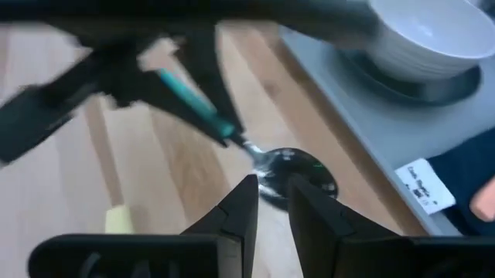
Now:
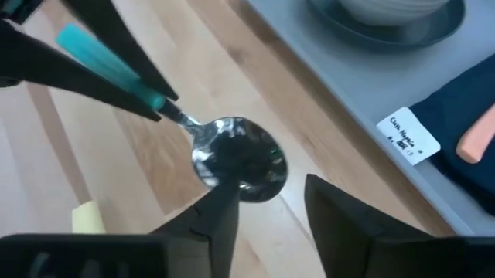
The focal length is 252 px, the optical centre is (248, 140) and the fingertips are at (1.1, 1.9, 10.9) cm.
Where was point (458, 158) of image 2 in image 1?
[471, 214]
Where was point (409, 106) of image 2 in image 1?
[427, 158]
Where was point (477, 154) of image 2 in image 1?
[491, 213]
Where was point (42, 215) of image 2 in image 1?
[77, 216]
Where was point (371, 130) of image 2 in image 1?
[390, 175]
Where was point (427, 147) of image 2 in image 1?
[442, 200]
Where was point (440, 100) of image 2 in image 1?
[456, 156]
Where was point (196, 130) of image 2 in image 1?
[256, 157]
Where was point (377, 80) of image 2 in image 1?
[397, 129]
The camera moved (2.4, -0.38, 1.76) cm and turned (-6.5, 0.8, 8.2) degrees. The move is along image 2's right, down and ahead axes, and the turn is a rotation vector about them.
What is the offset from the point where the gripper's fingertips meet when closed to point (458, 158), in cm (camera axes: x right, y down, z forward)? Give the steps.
In image 1: (471, 214)
Lens distortion: small
With the camera's turn undone = (471, 214) rotated by (6.5, -0.8, -8.2) degrees = (467, 152)
Parallax in x = 467 - 458 = 9 px, too small to triangulate
Depth by eye ≈ 22.4 cm
Right of the camera ≈ 18.9 cm
Down from the camera ≈ 1.7 cm
Offset = (right, down, depth) - fingertips = (18.9, 1.7, 22.4) - (1.1, 1.9, 10.9) = (17.8, -0.2, 11.5) cm
Between the fingers? no
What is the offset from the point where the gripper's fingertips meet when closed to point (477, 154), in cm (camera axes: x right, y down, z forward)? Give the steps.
In image 1: (491, 213)
Lens distortion: small
With the camera's turn undone = (491, 213) rotated by (6.5, -0.8, -8.2) degrees = (486, 149)
Parallax in x = 486 - 477 = 9 px, too small to triangulate
Depth by eye ≈ 22.0 cm
Right of the camera ≈ 20.3 cm
Down from the camera ≈ 1.3 cm
Offset = (right, down, depth) - fingertips = (20.3, 1.3, 22.0) - (1.1, 1.9, 10.9) = (19.2, -0.6, 11.1) cm
Between the fingers? no
